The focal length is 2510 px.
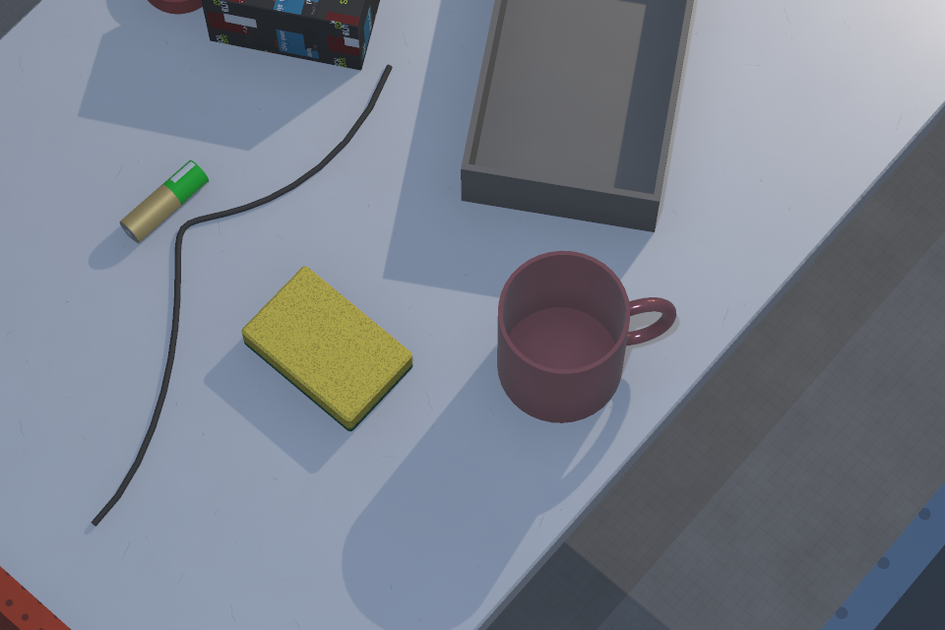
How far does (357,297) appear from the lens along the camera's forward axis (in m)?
1.821

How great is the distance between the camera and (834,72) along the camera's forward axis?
1886mm

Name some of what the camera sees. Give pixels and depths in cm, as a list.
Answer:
- battery [163,201]: 182.7 cm

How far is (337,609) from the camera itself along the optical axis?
5.693ft

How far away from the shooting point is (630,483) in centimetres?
275.9

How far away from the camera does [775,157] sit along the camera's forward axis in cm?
186.1

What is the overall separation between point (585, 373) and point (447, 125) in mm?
269

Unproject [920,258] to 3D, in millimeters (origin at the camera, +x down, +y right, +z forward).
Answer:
(-64, 511, 2857)

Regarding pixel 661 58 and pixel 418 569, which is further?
pixel 661 58

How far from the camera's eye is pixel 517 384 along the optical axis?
174.7 cm

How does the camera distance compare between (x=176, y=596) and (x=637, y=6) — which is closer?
(x=176, y=596)

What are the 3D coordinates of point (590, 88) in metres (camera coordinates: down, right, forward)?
(-0.170, 0.088, 1.879)

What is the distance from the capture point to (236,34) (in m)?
1.878

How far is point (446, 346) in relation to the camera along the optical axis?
1807mm

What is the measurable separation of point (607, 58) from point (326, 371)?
0.331 meters

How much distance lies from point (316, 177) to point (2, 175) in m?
0.233

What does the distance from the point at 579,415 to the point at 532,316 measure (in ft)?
0.278
